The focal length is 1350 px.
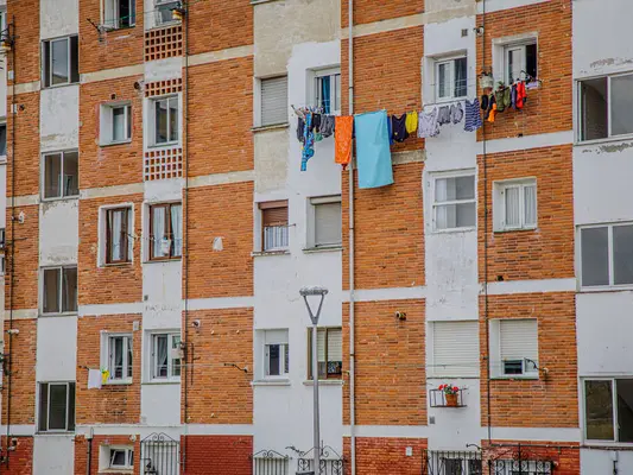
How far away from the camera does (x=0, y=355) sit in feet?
129

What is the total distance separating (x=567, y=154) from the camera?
29.7 meters

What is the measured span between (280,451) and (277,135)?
8.05 m

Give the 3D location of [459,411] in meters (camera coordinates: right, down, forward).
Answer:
(3.26, 3.98, 30.77)

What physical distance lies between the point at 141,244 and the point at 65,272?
317 centimetres

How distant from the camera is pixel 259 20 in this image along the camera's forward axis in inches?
1391

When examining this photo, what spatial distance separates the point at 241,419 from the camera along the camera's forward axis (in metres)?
34.6

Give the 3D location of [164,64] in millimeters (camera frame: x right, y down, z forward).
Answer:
(-4182, -4754, 37099)

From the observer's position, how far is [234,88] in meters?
35.6

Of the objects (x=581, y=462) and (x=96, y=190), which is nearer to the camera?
(x=581, y=462)

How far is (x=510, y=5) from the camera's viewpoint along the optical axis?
3089 centimetres

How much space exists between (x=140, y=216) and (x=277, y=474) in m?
8.25

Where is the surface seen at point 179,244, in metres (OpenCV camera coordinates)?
(-3.69, 0.18, 36.44)

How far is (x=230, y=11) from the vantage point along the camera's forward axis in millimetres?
35895

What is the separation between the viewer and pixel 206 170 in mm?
35901

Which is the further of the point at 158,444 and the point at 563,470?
the point at 158,444

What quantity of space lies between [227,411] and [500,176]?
9694 millimetres

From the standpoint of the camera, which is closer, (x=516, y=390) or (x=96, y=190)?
(x=516, y=390)

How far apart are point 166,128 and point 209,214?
9.97 feet

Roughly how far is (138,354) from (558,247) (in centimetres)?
1274

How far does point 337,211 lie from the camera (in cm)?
3372
